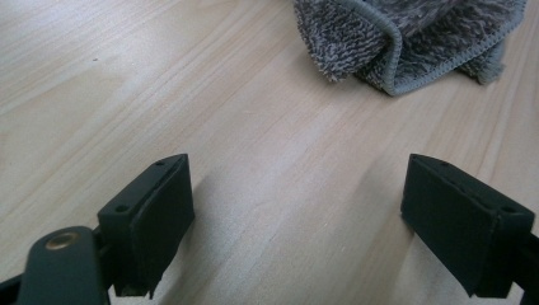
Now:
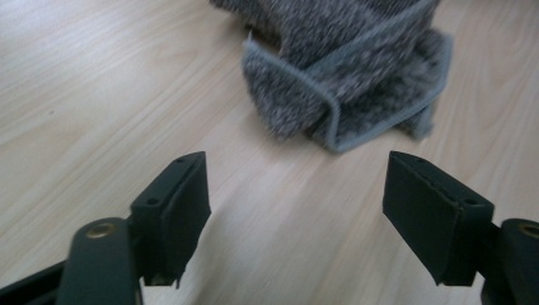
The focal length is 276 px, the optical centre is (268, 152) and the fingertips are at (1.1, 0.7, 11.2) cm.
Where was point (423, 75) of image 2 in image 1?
[498, 5]
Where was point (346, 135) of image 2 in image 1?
[403, 77]
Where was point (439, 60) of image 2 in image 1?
out of view
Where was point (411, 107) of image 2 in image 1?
[480, 44]
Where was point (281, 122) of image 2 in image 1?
[335, 58]
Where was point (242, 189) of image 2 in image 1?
[292, 132]
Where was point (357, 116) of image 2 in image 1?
[416, 56]
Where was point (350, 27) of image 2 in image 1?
out of view
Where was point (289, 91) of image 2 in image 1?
[345, 23]
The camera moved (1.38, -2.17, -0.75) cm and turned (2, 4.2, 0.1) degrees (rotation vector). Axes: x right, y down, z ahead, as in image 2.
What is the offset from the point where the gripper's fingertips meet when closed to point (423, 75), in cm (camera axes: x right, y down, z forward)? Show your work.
Same point in image 1: (498, 5)
Lens distortion: small
Without the rotation = (498, 5) rotated by (-2, -4.2, -0.1) degrees = (462, 24)
Parallax in y = 24 − 75 = -51 px
Pixels from centre = 24 − 152 = -128 px
Depth = (focal length × move down − pixels from centre × move ahead) ÷ parallax = (276 × (-2.17) − (-128) × (-0.75)) ÷ (-51) = (-598.92 − 96) ÷ (-51) = -694.92 ÷ (-51) = 13.6 cm
Right of the camera = (x − centre x) × depth ÷ focal length = (423 − 268) × 13.6 ÷ 276 = 7.6 cm
Down from the camera = (y − centre y) × depth ÷ focal length = (75 − 152) × 13.6 ÷ 276 = -3.8 cm
From the fingertips = (right, down, depth) − fingertips = (7.6, -3.8, 13.6) − (1.1, 0.7, 11.2) = (6.5, -4.5, 2.4) cm
Is that point where the fingertips would close? no
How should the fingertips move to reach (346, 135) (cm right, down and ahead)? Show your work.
Same point in image 1: (403, 77)
Lens distortion: small
Without the rotation = (403, 77) rotated by (-2, -4.2, -0.1) degrees = (378, 89)
Parallax in y = 89 − 135 = -46 px
Pixels from centre = 89 − 152 = -63 px
Depth = (focal length × move down − pixels from centre × move ahead) ÷ parallax = (276 × (-2.17) − (-63) × (-0.75)) ÷ (-46) = (-598.92 − 47.25) ÷ (-46) = -646.17 ÷ (-46) = 14.0 cm
Right of the camera = (x − centre x) × depth ÷ focal length = (346 − 268) × 14.0 ÷ 276 = 4.0 cm
Down from the camera = (y − centre y) × depth ÷ focal length = (135 − 152) × 14.0 ÷ 276 = -0.9 cm
From the fingertips = (right, down, depth) − fingertips = (4.0, -0.9, 14.0) − (1.1, 0.7, 11.2) = (2.9, -1.6, 2.8) cm
Is that point where the fingertips would close? no
